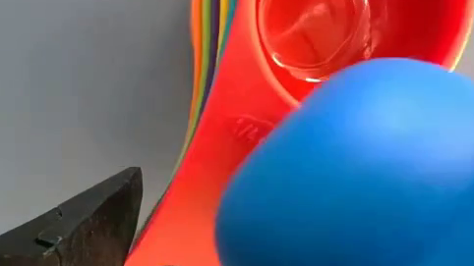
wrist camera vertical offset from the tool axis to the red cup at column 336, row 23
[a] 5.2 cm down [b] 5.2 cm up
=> b
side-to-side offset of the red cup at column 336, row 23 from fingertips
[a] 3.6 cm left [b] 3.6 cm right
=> b
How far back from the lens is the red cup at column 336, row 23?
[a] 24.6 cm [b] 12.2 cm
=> b
